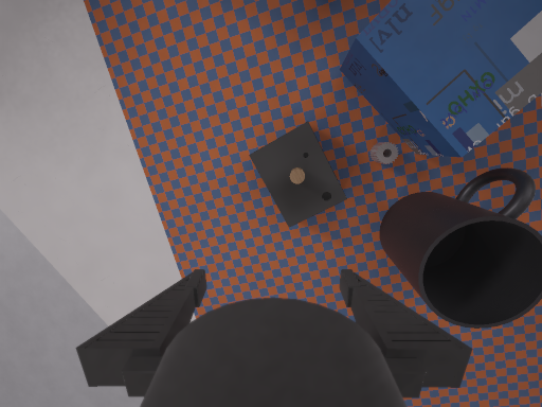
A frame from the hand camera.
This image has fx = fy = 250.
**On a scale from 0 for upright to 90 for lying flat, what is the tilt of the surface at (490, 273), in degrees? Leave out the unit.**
0

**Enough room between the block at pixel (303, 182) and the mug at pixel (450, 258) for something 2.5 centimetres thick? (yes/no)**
yes

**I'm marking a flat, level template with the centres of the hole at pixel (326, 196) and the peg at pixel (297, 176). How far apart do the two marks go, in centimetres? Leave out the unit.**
3.4

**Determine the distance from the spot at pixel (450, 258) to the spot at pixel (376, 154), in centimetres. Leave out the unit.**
13.9

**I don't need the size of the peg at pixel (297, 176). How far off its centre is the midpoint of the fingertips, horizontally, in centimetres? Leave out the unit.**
4.5

